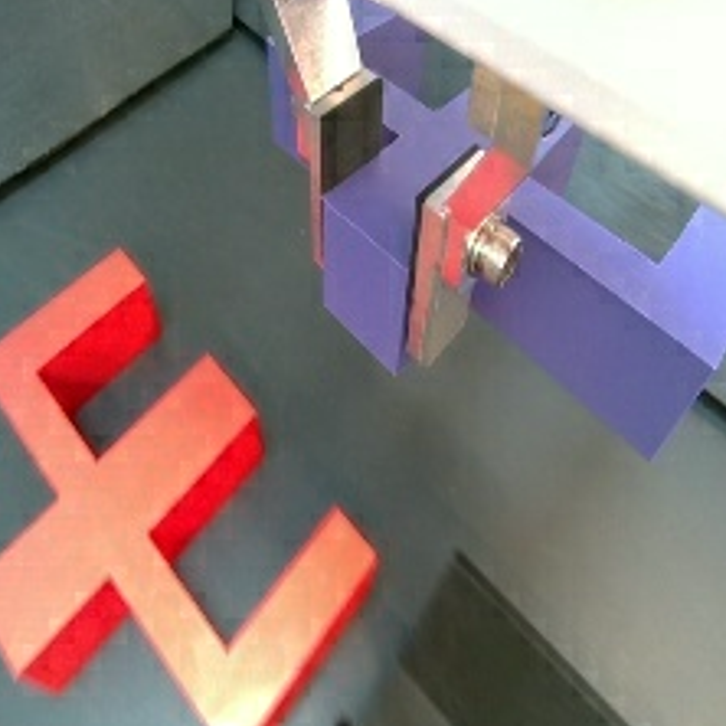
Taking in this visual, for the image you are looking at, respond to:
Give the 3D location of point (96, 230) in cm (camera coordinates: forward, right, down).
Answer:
(27.3, -14.4, -5.4)

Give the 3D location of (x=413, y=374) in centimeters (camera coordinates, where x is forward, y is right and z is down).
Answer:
(25.2, 2.5, 0.4)

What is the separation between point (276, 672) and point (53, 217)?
8.83 inches

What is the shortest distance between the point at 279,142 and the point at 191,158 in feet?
0.37

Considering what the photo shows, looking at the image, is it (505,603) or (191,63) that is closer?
(505,603)

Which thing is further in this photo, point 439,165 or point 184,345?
point 184,345

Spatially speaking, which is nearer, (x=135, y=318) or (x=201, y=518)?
(x=201, y=518)

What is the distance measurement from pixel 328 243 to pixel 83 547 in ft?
0.38

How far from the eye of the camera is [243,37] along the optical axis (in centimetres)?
36.0

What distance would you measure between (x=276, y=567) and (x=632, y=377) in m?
0.14

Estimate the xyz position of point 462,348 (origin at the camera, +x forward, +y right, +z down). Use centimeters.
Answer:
(26.2, 5.0, -0.5)

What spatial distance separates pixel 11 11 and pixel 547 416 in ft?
1.04

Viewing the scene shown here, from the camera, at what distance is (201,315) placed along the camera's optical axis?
0.838 ft

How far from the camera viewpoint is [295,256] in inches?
10.95

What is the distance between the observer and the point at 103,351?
0.733ft

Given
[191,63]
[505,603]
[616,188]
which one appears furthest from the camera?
[191,63]

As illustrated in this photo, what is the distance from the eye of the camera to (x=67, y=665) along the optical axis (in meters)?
0.17

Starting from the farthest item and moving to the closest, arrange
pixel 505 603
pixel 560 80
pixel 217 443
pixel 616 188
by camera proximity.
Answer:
pixel 616 188, pixel 217 443, pixel 505 603, pixel 560 80

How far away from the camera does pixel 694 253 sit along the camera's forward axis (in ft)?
0.48

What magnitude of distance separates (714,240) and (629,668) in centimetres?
12.9

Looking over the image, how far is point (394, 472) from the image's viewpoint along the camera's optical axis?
228 mm

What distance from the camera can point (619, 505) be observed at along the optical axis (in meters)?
0.23

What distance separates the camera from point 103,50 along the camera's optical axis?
0.30 meters
